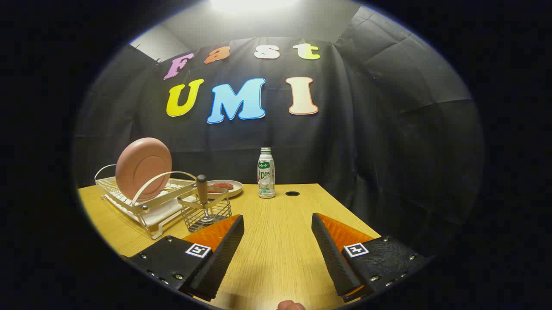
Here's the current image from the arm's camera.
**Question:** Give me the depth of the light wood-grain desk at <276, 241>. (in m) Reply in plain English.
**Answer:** The light wood-grain desk at <276, 241> appears at a camera distance of 0.217 metres.

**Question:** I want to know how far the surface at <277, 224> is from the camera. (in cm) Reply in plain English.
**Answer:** The surface at <277, 224> lies at roughly 28.2 centimetres from the camera.

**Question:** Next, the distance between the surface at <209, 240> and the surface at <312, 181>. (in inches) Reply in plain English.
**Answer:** The surface at <312, 181> lies at a distance from the surface at <209, 240> of about 26.6 inches.

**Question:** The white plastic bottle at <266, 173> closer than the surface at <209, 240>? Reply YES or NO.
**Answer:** NO

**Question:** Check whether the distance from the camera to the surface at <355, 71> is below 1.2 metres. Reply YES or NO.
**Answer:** YES

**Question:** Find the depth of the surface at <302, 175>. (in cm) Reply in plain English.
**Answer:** The surface at <302, 175> has a depth from the camera of 71.2 centimetres.

